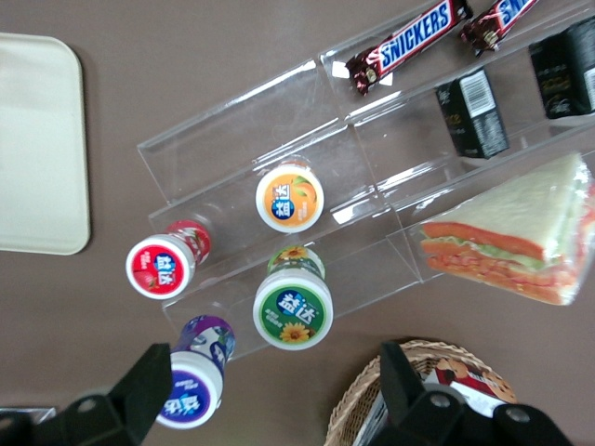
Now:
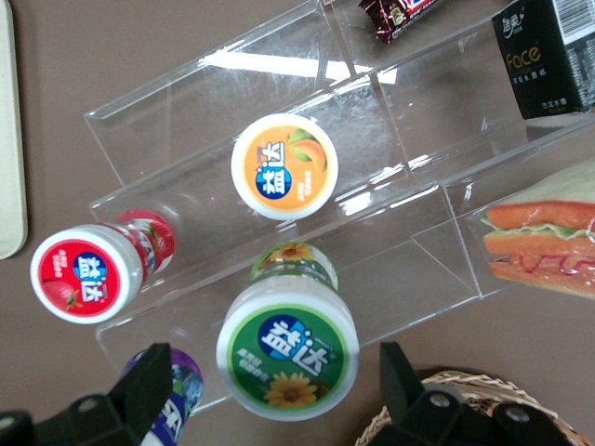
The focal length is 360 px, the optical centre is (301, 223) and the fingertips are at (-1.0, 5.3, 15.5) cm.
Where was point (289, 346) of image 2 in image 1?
[293, 307]
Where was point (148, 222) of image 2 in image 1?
[193, 230]
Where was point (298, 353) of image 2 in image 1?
[298, 311]
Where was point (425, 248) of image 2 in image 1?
[383, 250]
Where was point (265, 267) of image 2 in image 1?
[277, 262]
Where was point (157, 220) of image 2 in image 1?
[198, 228]
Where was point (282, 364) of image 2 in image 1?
[289, 317]
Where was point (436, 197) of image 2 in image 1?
[389, 216]
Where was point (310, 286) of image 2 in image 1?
[305, 274]
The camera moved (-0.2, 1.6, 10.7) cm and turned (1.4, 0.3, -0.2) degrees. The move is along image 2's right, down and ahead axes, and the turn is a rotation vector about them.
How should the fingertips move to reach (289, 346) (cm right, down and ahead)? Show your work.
Same point in image 1: (293, 307)
Lens distortion: small
With the camera's turn undone = (293, 307) rotated by (-1.4, -0.3, 0.2) degrees = (291, 316)
Shift in y = 316 - 346 = -30 px
Pixels from centre = 316 - 223 = 93 px
Depth = (focal length * move down - pixels from centre * move ahead) / shift = (360 * 1.6 - 93 * 10.7) / (-30) = (576 - 995.1) / (-30) = -419.1 / (-30) = 14.0 cm
Right of the camera = (x - centre x) * depth / focal length = (289 - 301) * 14.0 / 360 = -0.5 cm
Down from the camera = (y - centre y) * depth / focal length = (346 - 223) * 14.0 / 360 = 4.8 cm
From the fingertips = (right, down, depth) - fingertips = (-0.5, 4.8, 14.0) - (-1.0, 5.3, 15.5) = (0.5, -0.5, -1.5) cm
If I closed now, would that point be between the fingertips? yes
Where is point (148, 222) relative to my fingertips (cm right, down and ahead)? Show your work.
Same point in image 1: (193, 230)
Lens distortion: small
With the camera's turn undone = (193, 230) rotated by (-1.4, -0.3, 0.2) degrees = (191, 238)
Shift in x = 191 - 148 = 43 px
Pixels from centre = 191 - 301 = -110 px
Depth = (focal length * move right - pixels from centre * move ahead) / shift = (360 * (-0.2) - (-110) * 10.7) / 43 = (-72 - (-1177)) / 43 = 1105 / 43 = 25.7 cm
Right of the camera = (x - centre x) * depth / focal length = (148 - 301) * 25.7 / 360 = -10.9 cm
Down from the camera = (y - centre y) * depth / focal length = (222 - 223) * 25.7 / 360 = -0.1 cm
From the fingertips = (right, down, depth) - fingertips = (-10.9, -0.1, 25.7) - (-1.0, 5.3, 15.5) = (-9.9, -5.4, 10.2) cm
If I closed now, would that point be between the fingertips? no
